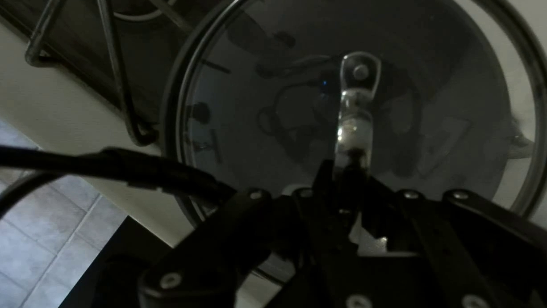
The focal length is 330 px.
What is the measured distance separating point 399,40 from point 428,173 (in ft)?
0.260

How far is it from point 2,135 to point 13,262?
66.5 cm

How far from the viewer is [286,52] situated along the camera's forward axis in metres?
0.184

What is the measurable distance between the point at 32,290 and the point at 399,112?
6.574ft

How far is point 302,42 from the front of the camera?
180 mm

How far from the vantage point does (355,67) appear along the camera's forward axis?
0.494 ft

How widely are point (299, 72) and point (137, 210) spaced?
0.214 meters

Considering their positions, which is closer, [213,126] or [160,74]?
[213,126]

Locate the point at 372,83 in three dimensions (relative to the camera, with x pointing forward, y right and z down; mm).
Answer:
(151, 46, -33)

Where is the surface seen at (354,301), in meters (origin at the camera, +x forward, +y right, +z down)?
(0.069, 0.017, 0.031)

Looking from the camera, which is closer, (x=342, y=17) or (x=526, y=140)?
(x=342, y=17)

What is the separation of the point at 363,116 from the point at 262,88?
7.0 cm

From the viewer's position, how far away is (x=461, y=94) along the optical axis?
17.7 cm

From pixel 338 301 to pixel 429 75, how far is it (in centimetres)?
14.9

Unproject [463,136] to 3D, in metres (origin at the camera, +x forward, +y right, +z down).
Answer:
(0.183, 0.107, -0.010)

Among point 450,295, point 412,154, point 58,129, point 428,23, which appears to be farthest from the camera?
point 58,129

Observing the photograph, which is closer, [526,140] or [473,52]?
[473,52]

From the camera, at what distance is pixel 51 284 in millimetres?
1582

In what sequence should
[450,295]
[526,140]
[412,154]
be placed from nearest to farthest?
[450,295] → [412,154] → [526,140]

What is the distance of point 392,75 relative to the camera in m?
0.179

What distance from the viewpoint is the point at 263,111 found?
0.652ft

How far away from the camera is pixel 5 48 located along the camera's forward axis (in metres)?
0.281

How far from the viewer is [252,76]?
19.1 centimetres
